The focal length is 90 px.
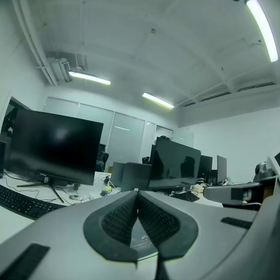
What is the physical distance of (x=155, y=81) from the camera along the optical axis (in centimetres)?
338.3

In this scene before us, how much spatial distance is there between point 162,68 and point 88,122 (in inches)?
130.76

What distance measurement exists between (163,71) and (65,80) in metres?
3.612

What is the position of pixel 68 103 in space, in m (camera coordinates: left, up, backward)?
(2.517, 1.351, -2.766)

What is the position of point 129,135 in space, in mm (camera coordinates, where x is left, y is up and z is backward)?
(418, 183, -3605)

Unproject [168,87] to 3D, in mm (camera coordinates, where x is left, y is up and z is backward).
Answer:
(-1179, 2192, -3594)

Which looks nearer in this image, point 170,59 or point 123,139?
point 170,59

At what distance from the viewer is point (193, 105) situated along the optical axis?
13.847 ft

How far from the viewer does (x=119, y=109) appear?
11.657 ft

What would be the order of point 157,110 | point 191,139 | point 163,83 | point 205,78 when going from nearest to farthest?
point 205,78
point 163,83
point 191,139
point 157,110

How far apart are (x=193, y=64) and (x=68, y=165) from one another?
12.077 ft

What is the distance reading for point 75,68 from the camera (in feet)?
8.197

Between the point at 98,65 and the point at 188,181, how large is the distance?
4090 mm

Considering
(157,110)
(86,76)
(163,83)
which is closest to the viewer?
(86,76)

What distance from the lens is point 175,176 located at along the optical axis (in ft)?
2.396

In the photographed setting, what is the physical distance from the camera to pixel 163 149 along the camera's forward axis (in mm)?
681

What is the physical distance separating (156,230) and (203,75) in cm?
397.0

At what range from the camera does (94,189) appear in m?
0.637

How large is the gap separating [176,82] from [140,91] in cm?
161.4

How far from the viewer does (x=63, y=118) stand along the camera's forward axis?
44.8 centimetres

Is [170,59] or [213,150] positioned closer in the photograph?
[170,59]

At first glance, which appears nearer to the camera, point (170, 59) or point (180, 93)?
point (170, 59)

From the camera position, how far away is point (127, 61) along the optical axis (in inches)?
100.71
